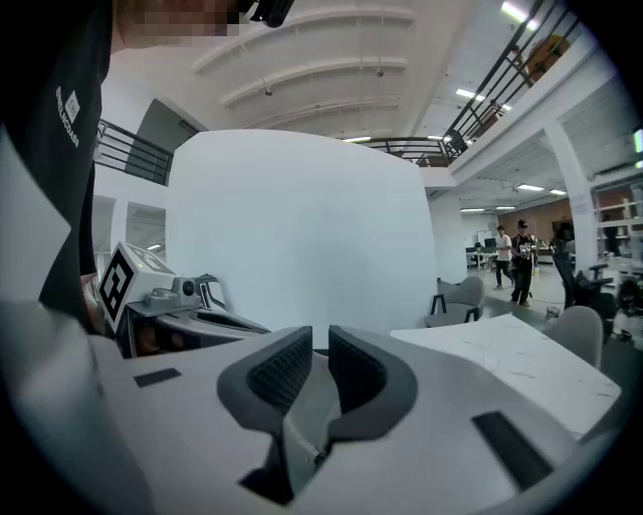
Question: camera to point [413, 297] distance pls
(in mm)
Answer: 1412 millimetres.

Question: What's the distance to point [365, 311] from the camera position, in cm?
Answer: 149.1 centimetres.

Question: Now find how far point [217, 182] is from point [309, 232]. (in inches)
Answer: 61.8 inches.

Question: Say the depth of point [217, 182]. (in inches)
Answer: 69.9 inches.

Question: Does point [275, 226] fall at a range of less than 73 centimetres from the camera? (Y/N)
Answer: N.

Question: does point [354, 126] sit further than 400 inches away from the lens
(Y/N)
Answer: N.

